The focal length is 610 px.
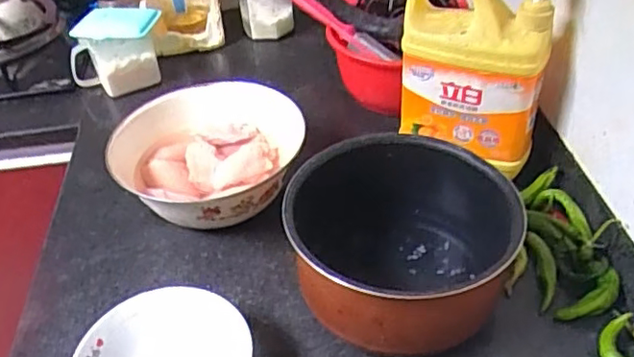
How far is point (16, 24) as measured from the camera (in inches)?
39.49

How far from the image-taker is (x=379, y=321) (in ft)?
1.620

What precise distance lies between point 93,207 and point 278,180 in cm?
23.9

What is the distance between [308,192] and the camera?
0.656 m

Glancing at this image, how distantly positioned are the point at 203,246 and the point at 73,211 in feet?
0.571

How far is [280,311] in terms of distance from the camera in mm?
592

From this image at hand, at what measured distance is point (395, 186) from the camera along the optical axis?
25.08 inches

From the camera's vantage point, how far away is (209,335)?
0.527 m

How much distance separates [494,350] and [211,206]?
11.69 inches

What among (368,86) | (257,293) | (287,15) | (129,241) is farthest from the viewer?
(287,15)

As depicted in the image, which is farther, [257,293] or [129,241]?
[129,241]

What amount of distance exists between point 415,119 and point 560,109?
15.1 cm

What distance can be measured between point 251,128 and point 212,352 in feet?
1.014

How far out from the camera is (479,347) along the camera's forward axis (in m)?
0.543

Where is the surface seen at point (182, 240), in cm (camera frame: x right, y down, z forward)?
(-14.9, 6.9, 67.3)

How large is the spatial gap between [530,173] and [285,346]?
32.6 cm

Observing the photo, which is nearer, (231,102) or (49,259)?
(49,259)

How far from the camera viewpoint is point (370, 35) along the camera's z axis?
2.636ft

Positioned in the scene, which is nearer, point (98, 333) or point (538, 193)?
point (98, 333)

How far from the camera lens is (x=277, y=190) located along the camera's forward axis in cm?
65.8

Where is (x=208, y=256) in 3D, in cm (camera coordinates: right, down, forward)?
(-11.5, 8.4, 64.9)

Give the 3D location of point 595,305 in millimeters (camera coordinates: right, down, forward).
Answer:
(250, 114, 552)

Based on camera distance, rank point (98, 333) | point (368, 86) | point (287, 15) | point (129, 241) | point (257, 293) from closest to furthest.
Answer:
point (98, 333) < point (257, 293) < point (129, 241) < point (368, 86) < point (287, 15)
